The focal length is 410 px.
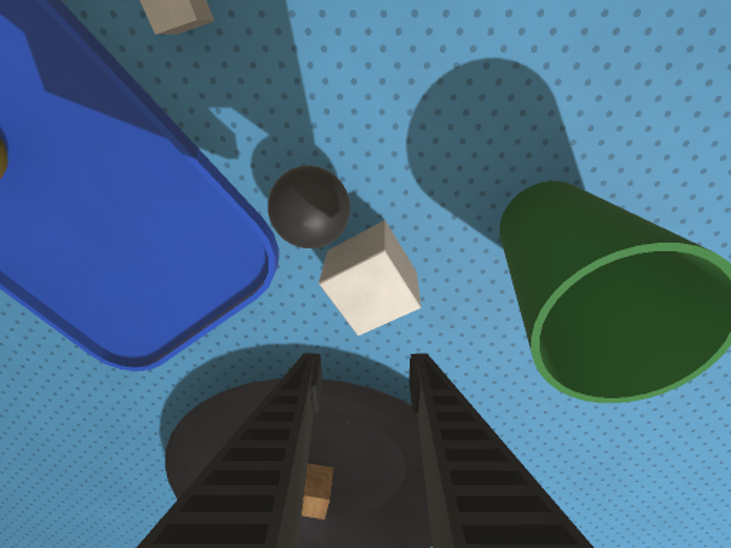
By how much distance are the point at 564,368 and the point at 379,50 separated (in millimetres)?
168

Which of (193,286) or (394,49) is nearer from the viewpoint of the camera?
(394,49)

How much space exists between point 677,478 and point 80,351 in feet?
1.587

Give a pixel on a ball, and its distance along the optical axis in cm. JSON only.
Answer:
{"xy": [309, 207], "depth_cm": 19.6}

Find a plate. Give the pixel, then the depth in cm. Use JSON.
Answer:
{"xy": [341, 441], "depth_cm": 33.5}

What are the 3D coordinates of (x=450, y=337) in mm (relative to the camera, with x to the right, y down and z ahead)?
(58, 43, 282)

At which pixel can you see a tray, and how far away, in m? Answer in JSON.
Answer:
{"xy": [113, 201], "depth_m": 0.240}

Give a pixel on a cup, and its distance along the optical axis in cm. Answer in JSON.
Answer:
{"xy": [620, 304], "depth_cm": 19.9}

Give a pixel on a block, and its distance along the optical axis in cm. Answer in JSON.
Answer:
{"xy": [317, 491], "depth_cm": 33.1}

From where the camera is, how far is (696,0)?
0.182m

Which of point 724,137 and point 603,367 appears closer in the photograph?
point 603,367

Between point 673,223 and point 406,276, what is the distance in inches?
6.09

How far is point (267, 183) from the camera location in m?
0.234

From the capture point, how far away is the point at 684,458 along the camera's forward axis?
33.1cm

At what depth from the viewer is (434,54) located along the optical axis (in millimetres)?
198

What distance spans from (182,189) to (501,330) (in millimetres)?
217

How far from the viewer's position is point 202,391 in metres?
0.320

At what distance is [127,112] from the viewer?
0.215 metres

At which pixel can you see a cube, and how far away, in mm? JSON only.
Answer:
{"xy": [370, 278], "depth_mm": 215}

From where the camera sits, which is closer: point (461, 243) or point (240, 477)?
point (240, 477)

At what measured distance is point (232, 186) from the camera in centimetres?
23.4

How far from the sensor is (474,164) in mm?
223

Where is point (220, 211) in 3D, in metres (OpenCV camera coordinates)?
(-0.084, -0.036, 0.240)
